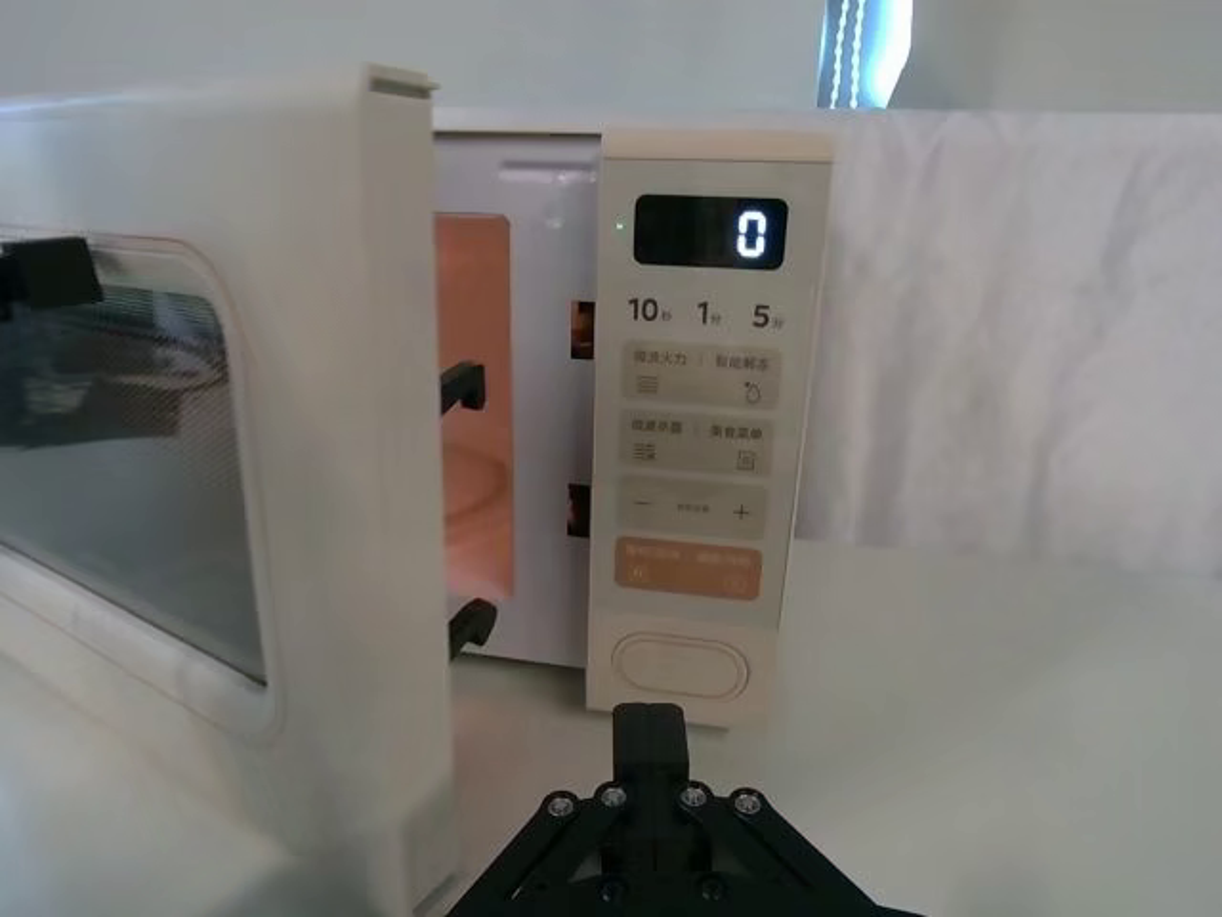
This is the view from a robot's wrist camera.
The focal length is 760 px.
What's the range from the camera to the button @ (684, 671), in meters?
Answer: The camera is 0.319 meters from the button @ (684, 671).
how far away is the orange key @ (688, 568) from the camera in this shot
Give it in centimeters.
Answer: Looks like 30.3 centimeters.
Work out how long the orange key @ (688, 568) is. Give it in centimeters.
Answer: close to 5.8 centimeters
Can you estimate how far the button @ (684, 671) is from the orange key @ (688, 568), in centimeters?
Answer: 4.9 centimeters or so.
